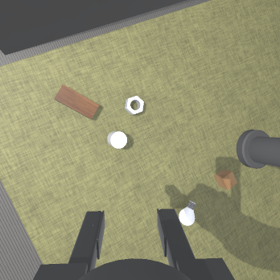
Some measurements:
[request] Lateral offset, tool tip to the block located at [77, 101] in centimetres? Tell me briefly.
[reply] Best guess: 9.2 centimeters left.
[request] Up-down offset from the TCP line to the cylinder located at [117, 139], per the wrist camera in centimetres? Tell me briefly.
[reply] Looks like 1.1 centimeters up.
[request] What's the left-right and up-down distance between where the gripper is pointing and the nut located at [138, 102] in centimetres? Tell me briefly.
[reply] 1.9 centimeters right and 7.5 centimeters up, then it's aligned.
[request] Left of the end effector or right of it, where's the cylinder located at [117, 139]? Tell me briefly.
[reply] Easy: left.
[request] tcp to the cylinder located at [117, 139] along the approach axis, how far
I need it in centimetres. Tell me briefly.
[reply] 22.1 centimeters along the approach axis.
[request] In the image seen by the wrist camera, must the arm shift upward or downward to aim at the block located at [77, 101]? Tell me briefly.
[reply] Up, as the camera sees it.
[request] Tell me the sideways distance I'd have to cover to line up with the bulb located at [187, 214]. I need it in centimetres. Tell me briefly.
[reply] It comes to 11.7 centimeters right.
